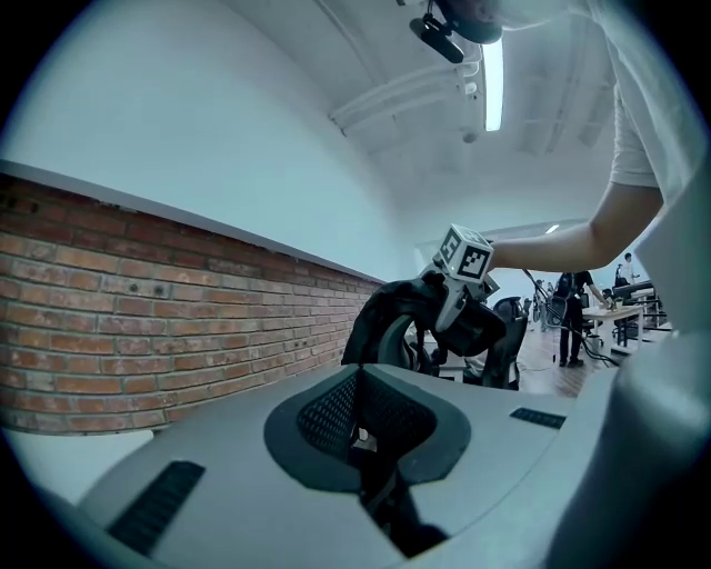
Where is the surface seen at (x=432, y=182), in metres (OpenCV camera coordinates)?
(1.268, -1.673, 2.404)

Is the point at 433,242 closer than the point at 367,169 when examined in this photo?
No

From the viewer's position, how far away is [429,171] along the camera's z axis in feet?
7.189

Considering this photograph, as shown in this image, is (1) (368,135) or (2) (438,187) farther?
(2) (438,187)

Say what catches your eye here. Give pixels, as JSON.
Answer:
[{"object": "chair", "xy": [392, 340]}]

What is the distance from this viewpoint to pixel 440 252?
0.308 m

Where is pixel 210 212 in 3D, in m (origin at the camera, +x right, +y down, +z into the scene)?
(-0.470, -0.227, 0.415)

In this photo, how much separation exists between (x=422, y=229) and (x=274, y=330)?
2.478 meters

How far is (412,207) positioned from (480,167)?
137.1 cm

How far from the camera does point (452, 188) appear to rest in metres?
2.266

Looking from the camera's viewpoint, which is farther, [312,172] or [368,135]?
[368,135]

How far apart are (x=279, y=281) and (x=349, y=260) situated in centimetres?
51.8

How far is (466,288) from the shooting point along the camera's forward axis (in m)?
0.270

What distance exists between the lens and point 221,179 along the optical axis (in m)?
0.438

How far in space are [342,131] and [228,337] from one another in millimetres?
1814

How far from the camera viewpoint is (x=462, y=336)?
11.93 inches

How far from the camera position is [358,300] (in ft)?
4.751

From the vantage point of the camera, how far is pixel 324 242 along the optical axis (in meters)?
0.935
